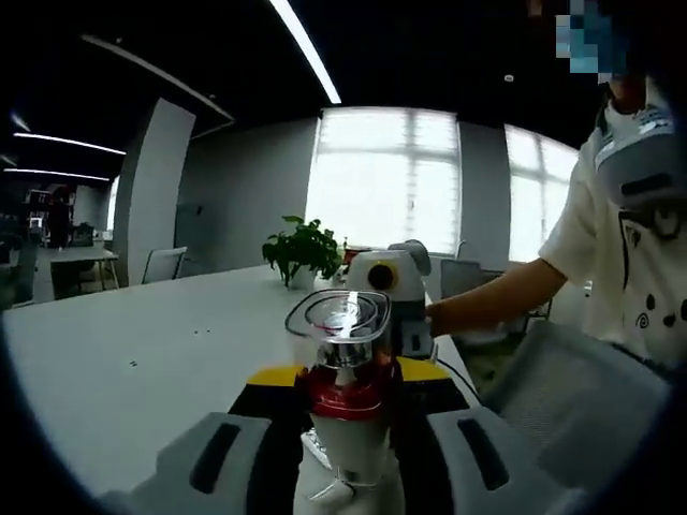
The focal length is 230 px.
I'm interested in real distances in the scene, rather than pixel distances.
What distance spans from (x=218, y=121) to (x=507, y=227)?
4290 mm

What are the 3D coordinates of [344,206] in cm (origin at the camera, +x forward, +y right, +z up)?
(253.4, -5.4, 56.5)

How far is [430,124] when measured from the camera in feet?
7.576

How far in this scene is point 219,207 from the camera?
2.725 metres

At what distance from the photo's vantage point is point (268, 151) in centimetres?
261.9

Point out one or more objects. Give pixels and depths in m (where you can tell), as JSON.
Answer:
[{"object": "bright windows", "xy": [384, 182]}, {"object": "pot", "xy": [303, 278], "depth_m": 1.004}, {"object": "clear plastic cap", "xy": [341, 315]}]

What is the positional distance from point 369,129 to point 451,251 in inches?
68.59

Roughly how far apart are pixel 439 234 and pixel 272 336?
2.253 meters

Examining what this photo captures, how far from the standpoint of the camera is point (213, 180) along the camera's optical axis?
9.036ft

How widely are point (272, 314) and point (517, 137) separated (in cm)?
327.0

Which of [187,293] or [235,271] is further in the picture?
[235,271]

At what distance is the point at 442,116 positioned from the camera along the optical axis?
227.3 cm

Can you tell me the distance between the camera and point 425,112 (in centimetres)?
229.0

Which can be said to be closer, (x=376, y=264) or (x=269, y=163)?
(x=376, y=264)

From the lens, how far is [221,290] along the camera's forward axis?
83.5 cm

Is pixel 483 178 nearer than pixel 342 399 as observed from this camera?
No

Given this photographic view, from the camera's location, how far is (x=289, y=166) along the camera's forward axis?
257.5 cm

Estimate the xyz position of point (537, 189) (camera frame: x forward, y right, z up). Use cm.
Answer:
(201.6, 237.0, 84.2)
